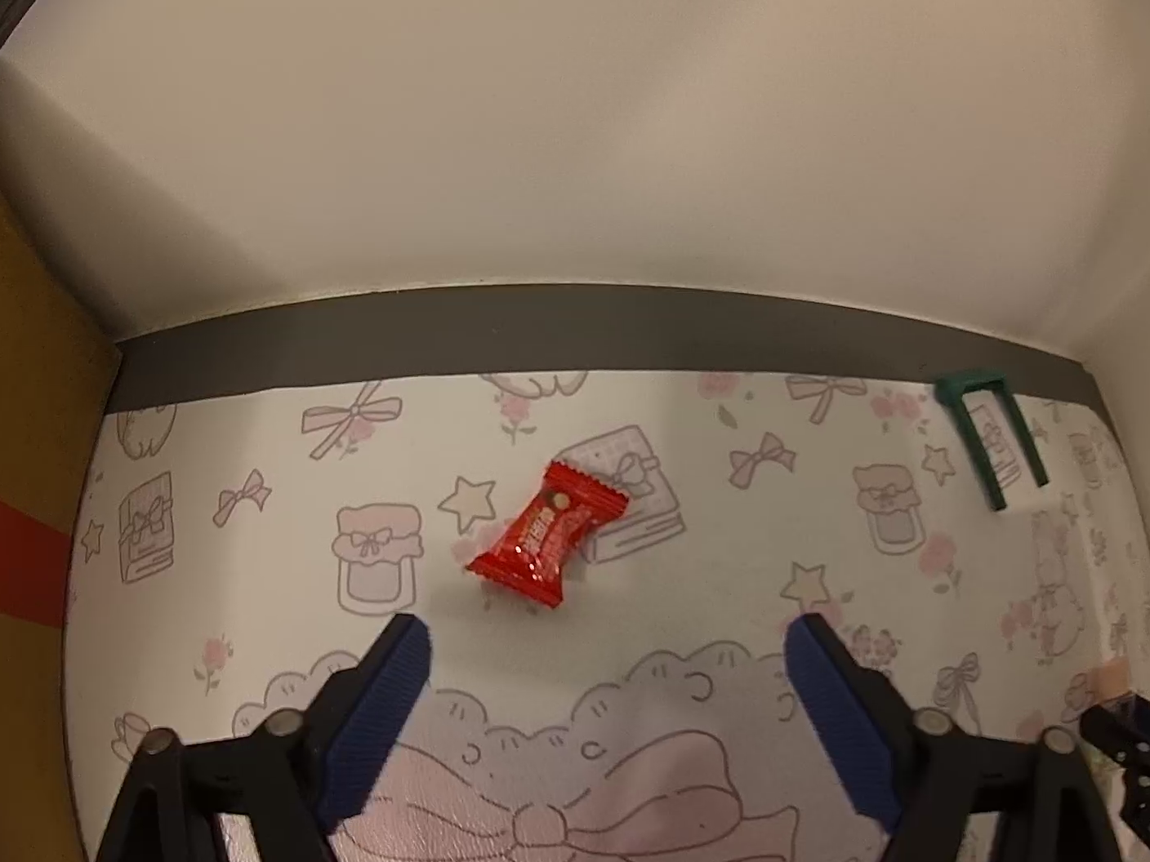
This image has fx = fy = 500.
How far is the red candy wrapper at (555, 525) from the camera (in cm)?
14.6
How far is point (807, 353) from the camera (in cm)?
19.5
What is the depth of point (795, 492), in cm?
17.1
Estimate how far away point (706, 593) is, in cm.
15.6
